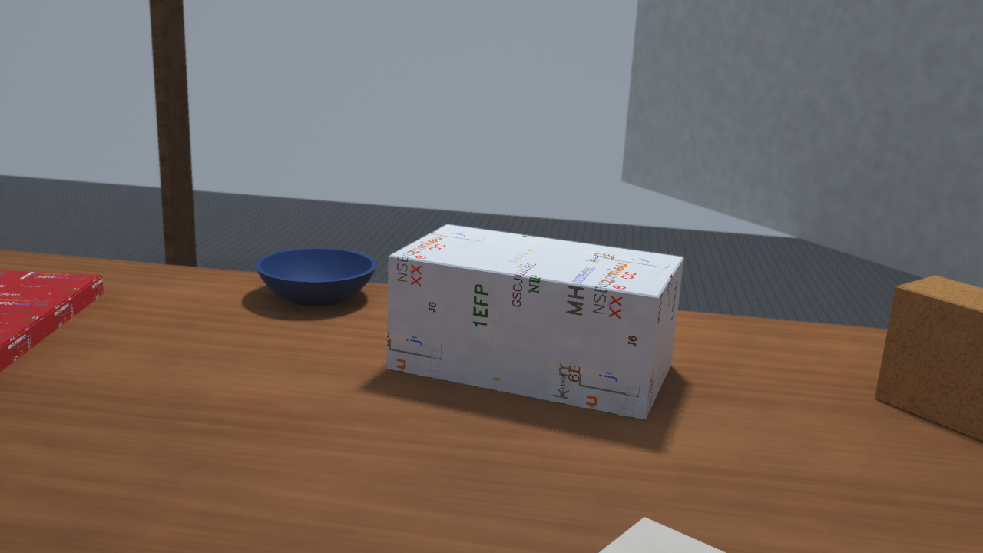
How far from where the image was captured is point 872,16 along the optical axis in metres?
4.121

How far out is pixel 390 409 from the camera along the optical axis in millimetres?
434

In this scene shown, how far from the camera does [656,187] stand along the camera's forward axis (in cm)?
557.8

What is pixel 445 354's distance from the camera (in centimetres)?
46.4

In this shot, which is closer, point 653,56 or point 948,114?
point 948,114

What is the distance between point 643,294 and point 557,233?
160.25 inches

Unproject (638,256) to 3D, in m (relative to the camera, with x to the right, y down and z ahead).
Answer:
(0.078, -0.010, 0.480)

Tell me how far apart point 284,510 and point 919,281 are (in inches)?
13.10

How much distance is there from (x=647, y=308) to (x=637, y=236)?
414.7cm

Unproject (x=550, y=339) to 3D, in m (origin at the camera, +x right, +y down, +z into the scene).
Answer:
(0.029, 0.031, 0.441)

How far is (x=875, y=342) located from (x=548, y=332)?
0.238 meters

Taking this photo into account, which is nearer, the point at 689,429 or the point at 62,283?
the point at 689,429

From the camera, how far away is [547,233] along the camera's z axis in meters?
4.482

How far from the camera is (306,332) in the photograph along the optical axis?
1.723 ft

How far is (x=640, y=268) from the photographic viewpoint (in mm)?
459

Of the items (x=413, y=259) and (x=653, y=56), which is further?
(x=653, y=56)

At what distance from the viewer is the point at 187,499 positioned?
35.0 centimetres
